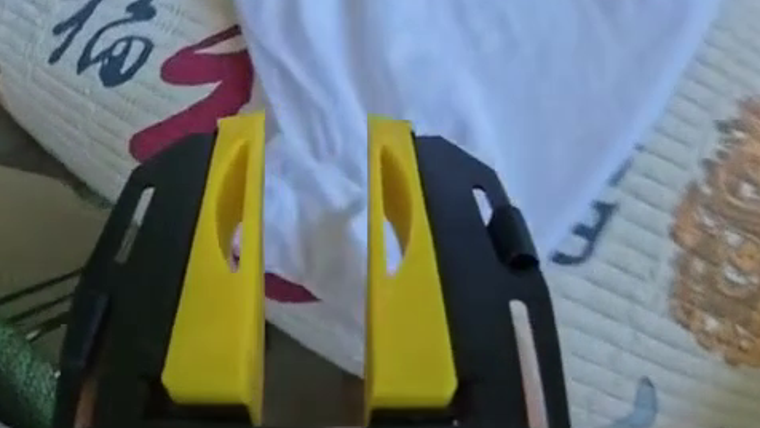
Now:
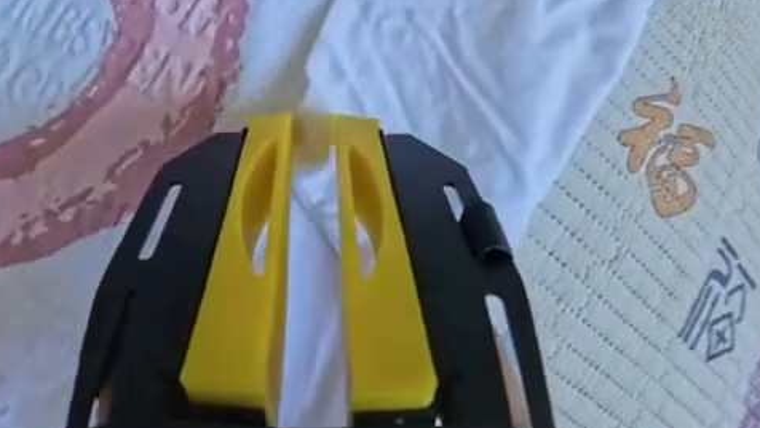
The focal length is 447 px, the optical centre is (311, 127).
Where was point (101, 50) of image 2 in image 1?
out of view
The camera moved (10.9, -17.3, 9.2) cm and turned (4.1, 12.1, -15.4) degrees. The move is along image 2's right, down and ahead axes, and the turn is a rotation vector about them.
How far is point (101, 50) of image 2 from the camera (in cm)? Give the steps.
Same point in image 1: out of view, so can't triangulate
Estimated depth ≈ 16.2 cm
